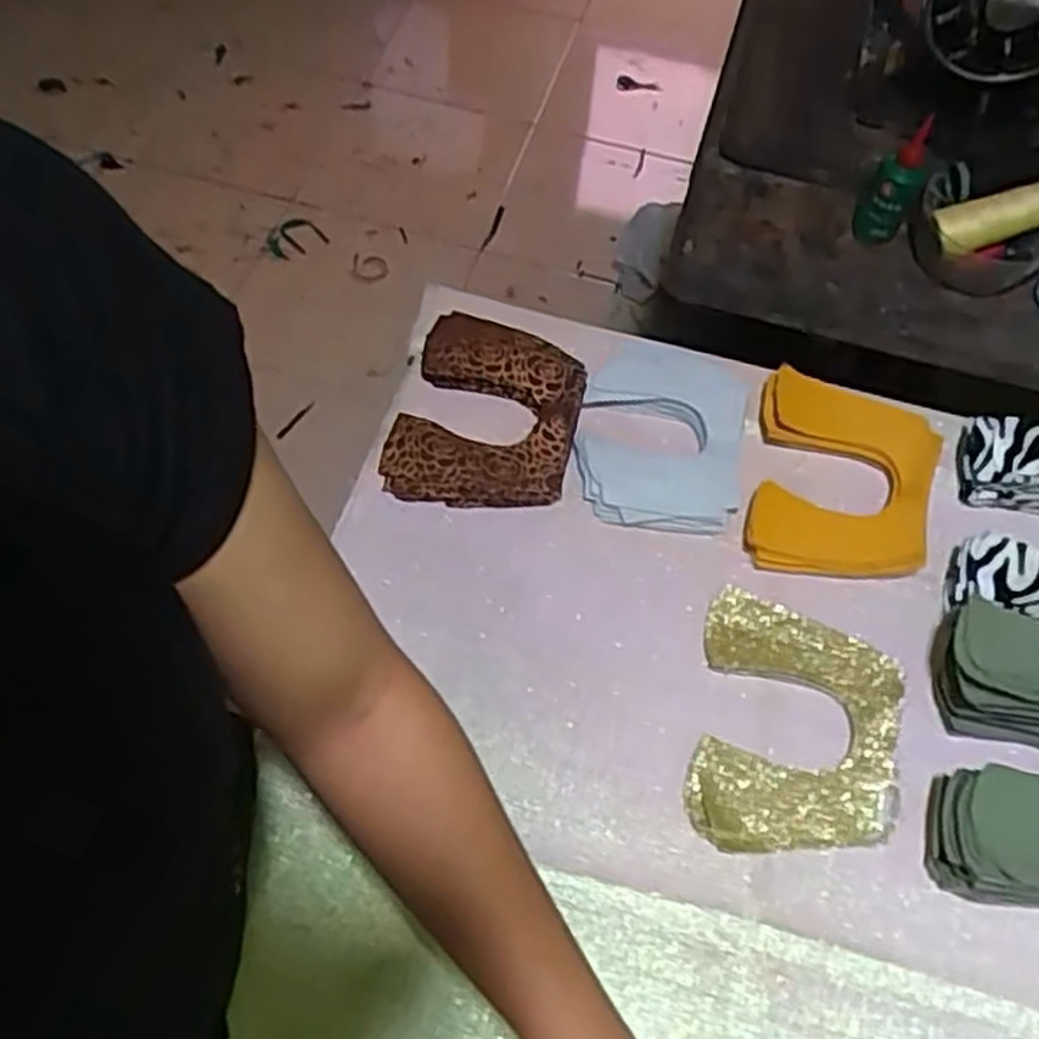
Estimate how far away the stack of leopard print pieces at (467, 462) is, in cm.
71.5
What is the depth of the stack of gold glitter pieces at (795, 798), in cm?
61.0
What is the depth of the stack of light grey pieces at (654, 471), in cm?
70.7
